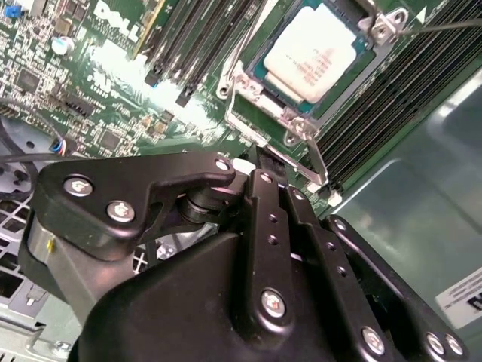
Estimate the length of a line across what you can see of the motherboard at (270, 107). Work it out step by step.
True span ≈ 26.0 cm
Opposite edges: (29, 107), (424, 107)
Apparent span = 424 − 29 = 395 px
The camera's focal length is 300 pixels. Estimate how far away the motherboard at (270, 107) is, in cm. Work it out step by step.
Depth = focal length × true span / apparent span = 300 × 26.0 / 395 = 19.7 cm
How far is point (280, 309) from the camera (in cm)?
6.5
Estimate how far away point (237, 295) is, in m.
0.069
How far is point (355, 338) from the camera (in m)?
0.065
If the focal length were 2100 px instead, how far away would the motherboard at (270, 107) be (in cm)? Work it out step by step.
Depth = focal length × true span / apparent span = 2100 × 26.0 / 395 = 138.2 cm
